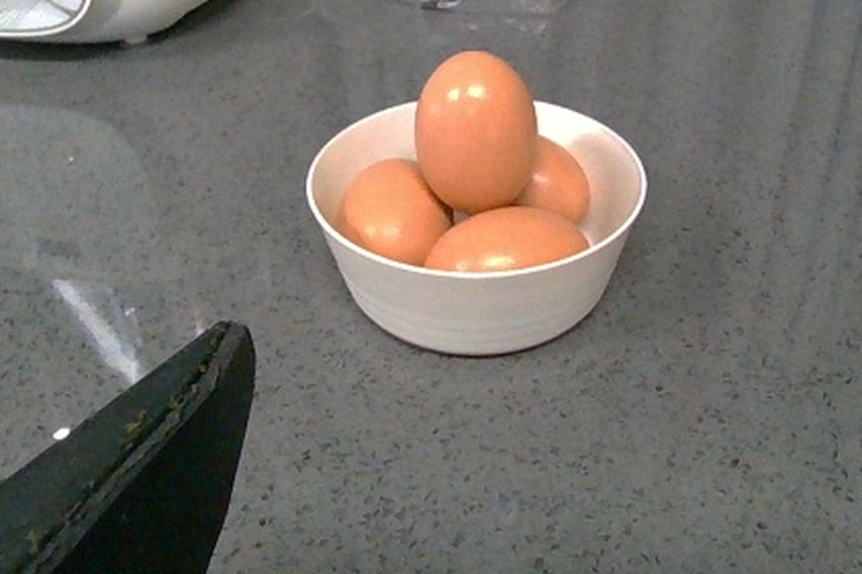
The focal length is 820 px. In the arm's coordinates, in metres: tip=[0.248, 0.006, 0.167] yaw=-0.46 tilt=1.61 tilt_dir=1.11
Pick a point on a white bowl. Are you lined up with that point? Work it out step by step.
White bowl: at (481, 301)
Going straight down, the gripper lands: below the image
Error right in the image ≈ -0.016 m
Error up in the image ≈ 0.119 m
Image right, in the arm's axes = (cos(yaw), sin(yaw)) = (cos(-0.46), sin(-0.46)) = (0.896, -0.444)
Image up, in the arm's axes = (-sin(yaw), cos(yaw)) = (0.444, 0.896)
Move = error right × image right + error up × image up = -0.016 × (0.896, -0.444) + 0.119 × (0.444, 0.896) = (0.038, 0.114) m
New position = tip + move = (0.248, 0.006) + (0.038, 0.114) = (0.286, 0.120) m
Distance to move = √(0.038² + 0.114²) = 0.120 m
Lined up (within 0.02 m)? 0.120 ≥ 0.02, so no
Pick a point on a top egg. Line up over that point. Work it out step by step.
Top egg: at (472, 129)
Going straight down, the gripper lands: below the image
Error right in the image ≈ -0.018 m
Error up in the image ≈ 0.163 m
Image right, in the arm's axes = (cos(yaw), sin(yaw)) = (cos(-0.46), sin(-0.46)) = (0.896, -0.444)
Image up, in the arm's axes = (-sin(yaw), cos(yaw)) = (0.444, 0.896)
Move = error right × image right + error up × image up = -0.018 × (0.896, -0.444) + 0.163 × (0.444, 0.896) = (0.056, 0.154) m
New position = tip + move = (0.248, 0.006) + (0.056, 0.154) = (0.304, 0.160) m
Distance to move = √(0.056² + 0.154²) = 0.164 m
Already lined up (within 0.02 m)? 0.164 ≥ 0.02, so no
